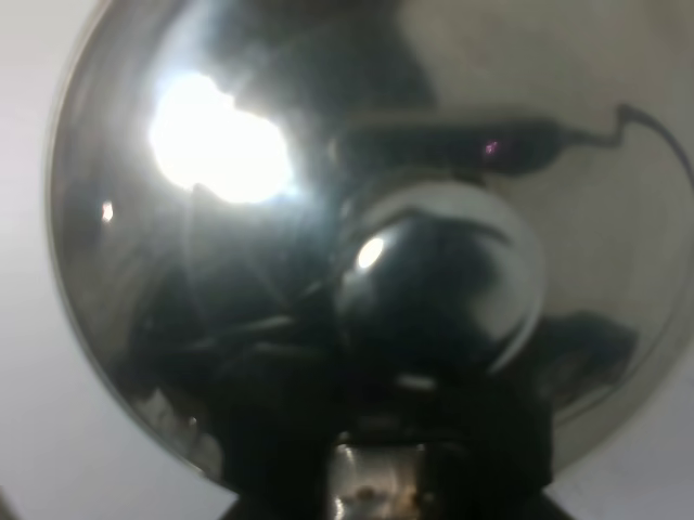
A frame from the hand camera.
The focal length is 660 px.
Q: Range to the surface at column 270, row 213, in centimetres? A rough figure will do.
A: 18 centimetres
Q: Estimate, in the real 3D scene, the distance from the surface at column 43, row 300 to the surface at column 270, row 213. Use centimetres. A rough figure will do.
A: 7 centimetres
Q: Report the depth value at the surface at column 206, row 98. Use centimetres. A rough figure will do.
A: 18 centimetres
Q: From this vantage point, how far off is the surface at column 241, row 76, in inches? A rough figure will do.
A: 7 inches
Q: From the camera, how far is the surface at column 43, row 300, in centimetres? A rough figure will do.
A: 19 centimetres
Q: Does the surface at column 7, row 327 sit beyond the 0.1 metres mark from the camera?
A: yes
